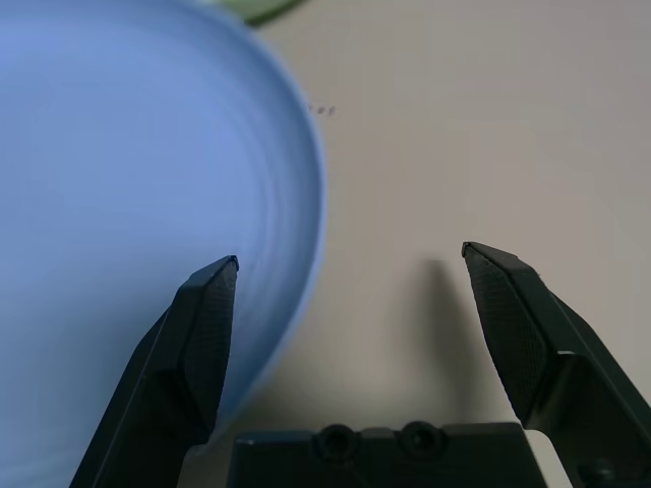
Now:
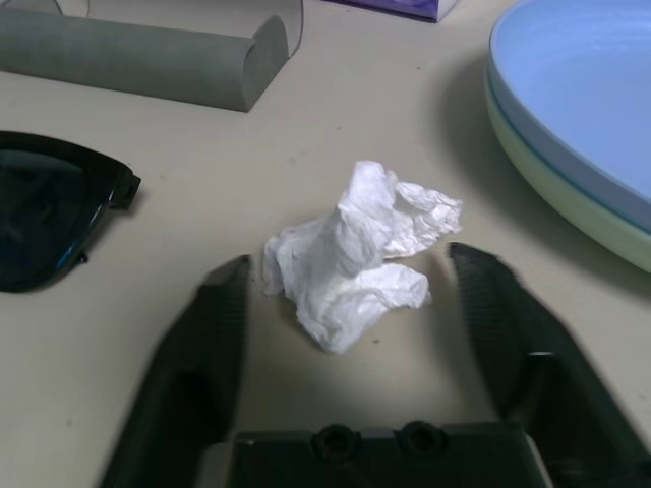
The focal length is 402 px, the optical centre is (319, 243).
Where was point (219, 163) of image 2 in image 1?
out of view
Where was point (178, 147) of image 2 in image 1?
out of view
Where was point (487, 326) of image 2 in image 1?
on the gripper
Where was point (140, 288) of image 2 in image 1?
out of view
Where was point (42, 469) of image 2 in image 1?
out of view
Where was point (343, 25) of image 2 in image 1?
out of view
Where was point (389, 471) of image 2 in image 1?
on the gripper
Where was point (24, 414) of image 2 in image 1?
out of view
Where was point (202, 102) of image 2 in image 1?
out of view
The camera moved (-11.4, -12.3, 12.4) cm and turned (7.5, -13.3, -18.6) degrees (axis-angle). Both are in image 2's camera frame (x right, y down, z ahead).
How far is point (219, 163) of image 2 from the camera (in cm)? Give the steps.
Match in image 1: out of view, so can't triangulate
Depth by eye ≈ 17.6 cm
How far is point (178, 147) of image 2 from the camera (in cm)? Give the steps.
Match in image 1: out of view, so can't triangulate
Depth by eye ≈ 18.4 cm
